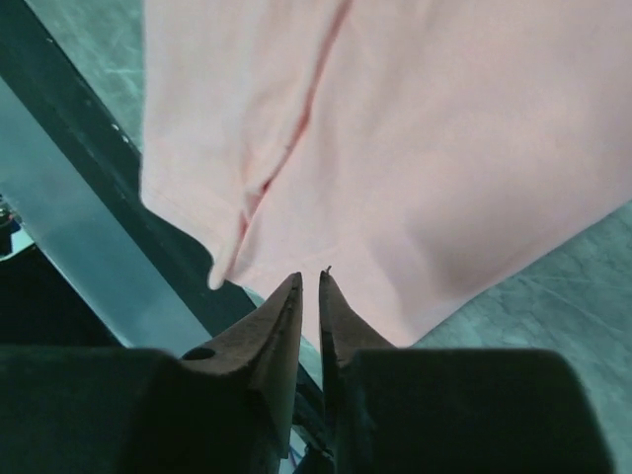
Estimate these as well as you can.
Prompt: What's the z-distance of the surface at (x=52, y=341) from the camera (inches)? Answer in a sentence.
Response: The distance from the camera to the surface at (x=52, y=341) is 34.1 inches.

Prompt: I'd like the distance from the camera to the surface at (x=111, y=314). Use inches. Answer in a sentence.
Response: The distance from the camera to the surface at (x=111, y=314) is 25.1 inches.

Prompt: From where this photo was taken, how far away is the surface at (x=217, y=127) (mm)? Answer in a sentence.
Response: The distance from the camera to the surface at (x=217, y=127) is 225 millimetres.

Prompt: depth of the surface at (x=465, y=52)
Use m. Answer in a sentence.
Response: Looking through the camera, the surface at (x=465, y=52) is about 0.128 metres away.

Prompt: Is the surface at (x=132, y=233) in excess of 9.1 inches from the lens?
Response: Yes.

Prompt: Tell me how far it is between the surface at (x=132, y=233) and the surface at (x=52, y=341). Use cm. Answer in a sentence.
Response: distance from the surface at (x=132, y=233) to the surface at (x=52, y=341) is roughly 68.8 centimetres

